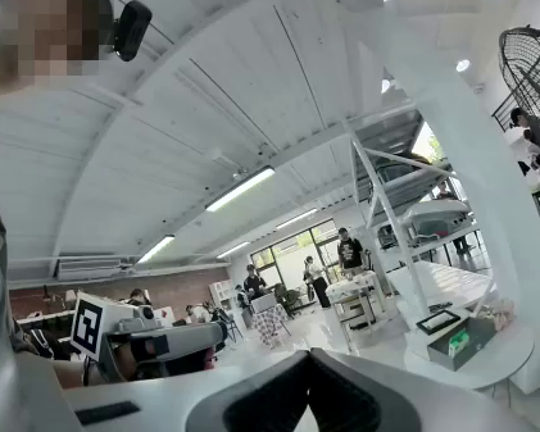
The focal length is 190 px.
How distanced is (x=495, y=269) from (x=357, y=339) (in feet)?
7.04

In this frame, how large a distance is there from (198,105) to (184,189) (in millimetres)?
1498

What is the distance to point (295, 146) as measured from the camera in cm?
292.0

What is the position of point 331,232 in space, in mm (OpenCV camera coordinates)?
(1390, 357, 4257)

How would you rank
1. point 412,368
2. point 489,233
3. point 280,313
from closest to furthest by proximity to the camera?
point 412,368
point 489,233
point 280,313

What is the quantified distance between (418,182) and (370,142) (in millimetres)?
484

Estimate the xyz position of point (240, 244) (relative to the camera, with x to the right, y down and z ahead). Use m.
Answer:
(-0.739, 0.682, 4.842)

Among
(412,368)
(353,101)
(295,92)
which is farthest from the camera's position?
(353,101)

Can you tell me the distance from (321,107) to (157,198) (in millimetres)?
2694

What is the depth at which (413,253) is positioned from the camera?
873 mm

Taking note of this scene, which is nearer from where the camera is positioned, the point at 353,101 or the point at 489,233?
the point at 489,233

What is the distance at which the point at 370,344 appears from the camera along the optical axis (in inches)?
73.07

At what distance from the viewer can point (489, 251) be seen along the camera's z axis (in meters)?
0.60

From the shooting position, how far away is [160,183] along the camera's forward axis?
2777 mm

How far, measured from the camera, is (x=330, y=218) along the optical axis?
440.4cm

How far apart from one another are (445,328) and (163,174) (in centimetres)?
318.6

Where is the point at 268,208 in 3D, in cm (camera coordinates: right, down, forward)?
(-3.4, -18.9, 479.0)

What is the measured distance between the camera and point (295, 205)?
457.6 cm

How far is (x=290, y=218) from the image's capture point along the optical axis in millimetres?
4634

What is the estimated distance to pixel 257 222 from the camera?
4779 mm

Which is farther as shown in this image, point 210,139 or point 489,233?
point 210,139

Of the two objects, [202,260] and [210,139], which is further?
[202,260]

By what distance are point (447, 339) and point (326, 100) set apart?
2.62 meters
